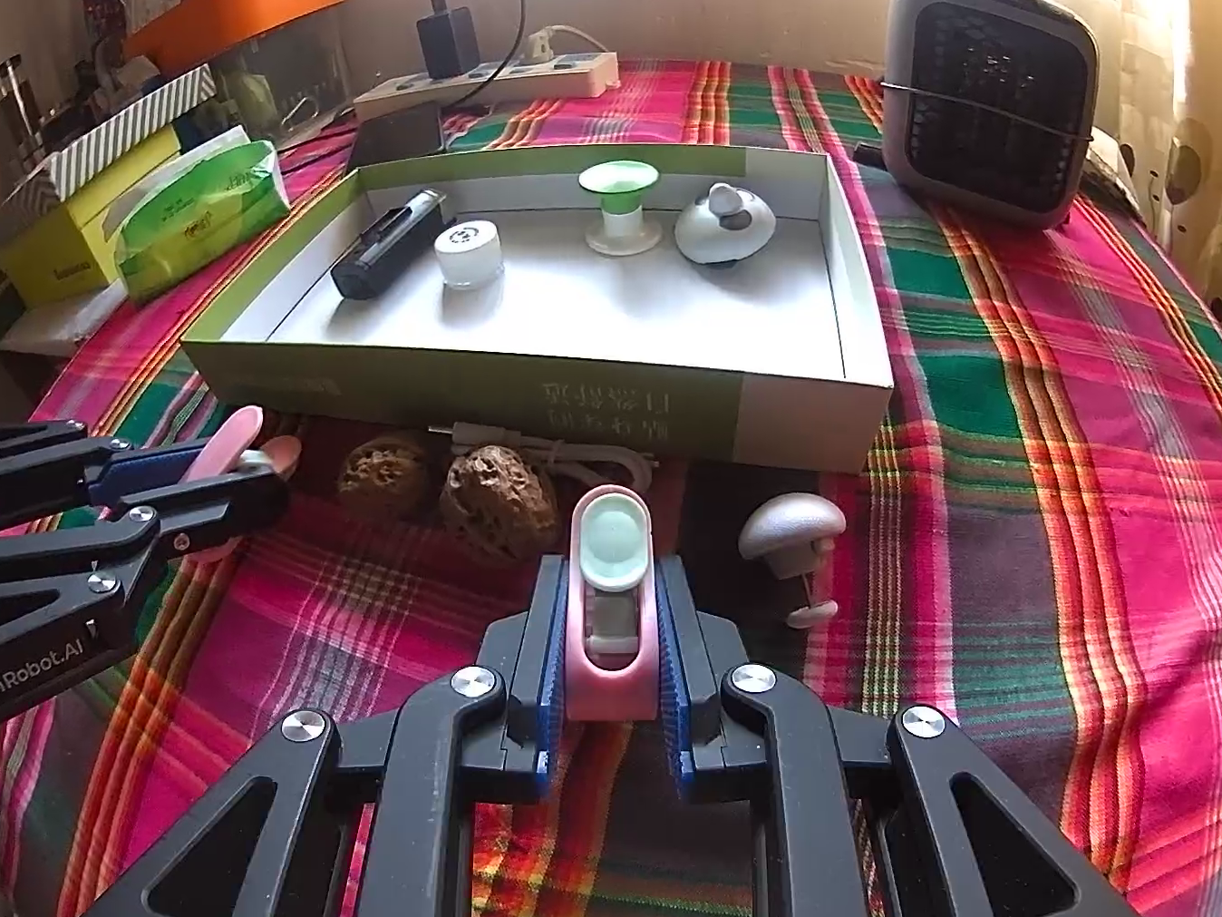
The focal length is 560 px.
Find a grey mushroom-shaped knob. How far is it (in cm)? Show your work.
Pixel: (791, 530)
Endpoints: (768, 565), (816, 495)
Size in pixels = √((816 − 768)² + (565 − 495)²) = 85 px
Actual size ≈ 1.9 cm
Depth = focal length × actual size ÷ size in pixels = 560 × 1.9 ÷ 85 = 12.5 cm
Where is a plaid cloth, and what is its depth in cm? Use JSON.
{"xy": [1033, 587], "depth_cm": 11.6}
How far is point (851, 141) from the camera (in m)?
0.31
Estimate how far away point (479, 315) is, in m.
0.21
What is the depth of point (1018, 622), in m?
0.11
